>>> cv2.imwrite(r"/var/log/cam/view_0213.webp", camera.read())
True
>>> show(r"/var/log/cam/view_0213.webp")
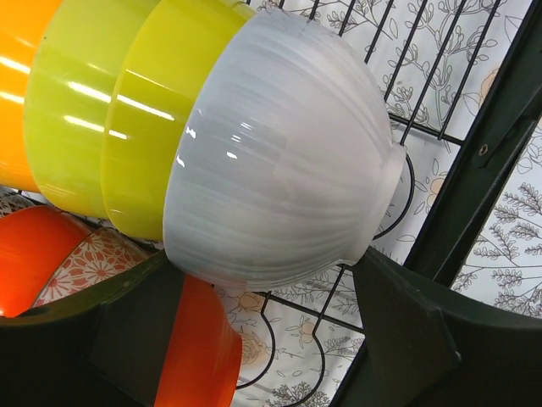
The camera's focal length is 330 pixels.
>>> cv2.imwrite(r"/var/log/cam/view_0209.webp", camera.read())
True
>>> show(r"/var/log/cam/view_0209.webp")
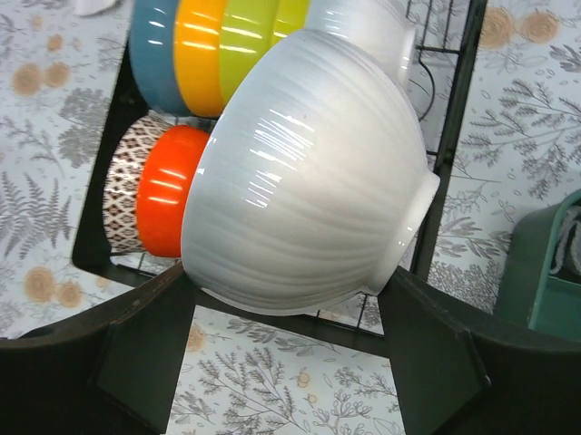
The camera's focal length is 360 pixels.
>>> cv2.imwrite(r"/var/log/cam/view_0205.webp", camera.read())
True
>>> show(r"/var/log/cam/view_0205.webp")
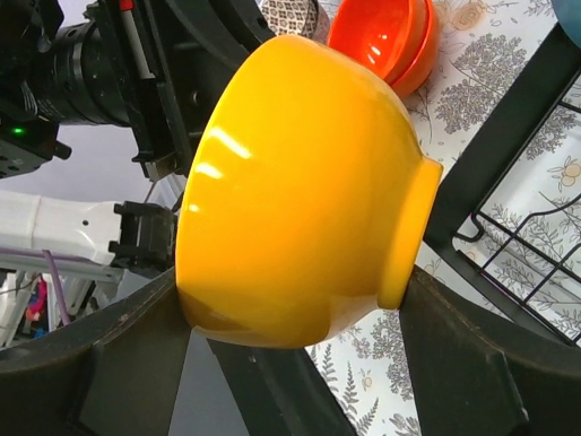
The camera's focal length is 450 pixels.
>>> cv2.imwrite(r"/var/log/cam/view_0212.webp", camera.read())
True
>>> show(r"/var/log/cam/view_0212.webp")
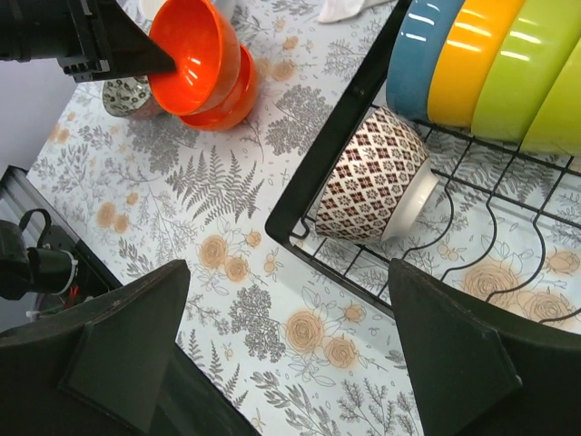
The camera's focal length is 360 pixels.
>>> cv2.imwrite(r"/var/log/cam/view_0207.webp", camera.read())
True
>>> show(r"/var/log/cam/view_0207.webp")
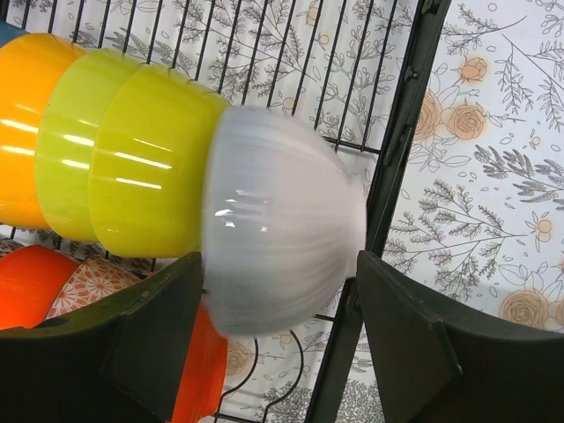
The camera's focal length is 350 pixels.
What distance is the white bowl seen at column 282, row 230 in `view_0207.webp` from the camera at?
The camera is 11.3 cm from the white bowl seen at column 282, row 230 in `view_0207.webp`.

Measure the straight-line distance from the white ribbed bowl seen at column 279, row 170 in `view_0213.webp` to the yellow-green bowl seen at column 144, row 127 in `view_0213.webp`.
Straight line: 4.5 cm.

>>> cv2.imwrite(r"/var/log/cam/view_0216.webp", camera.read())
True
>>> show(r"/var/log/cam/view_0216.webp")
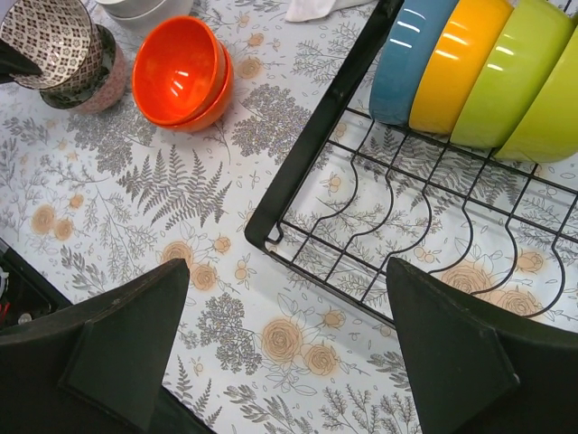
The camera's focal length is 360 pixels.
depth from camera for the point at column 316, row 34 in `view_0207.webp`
Estimated at 25.8 cm.

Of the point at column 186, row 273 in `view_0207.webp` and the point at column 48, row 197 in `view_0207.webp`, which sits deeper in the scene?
The point at column 48, row 197 in `view_0207.webp` is the more distant one.

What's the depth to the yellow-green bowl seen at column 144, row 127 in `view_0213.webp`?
Looks like 10.2 cm.

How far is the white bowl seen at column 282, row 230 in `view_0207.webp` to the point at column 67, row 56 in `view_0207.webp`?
It's about 14.1 cm.

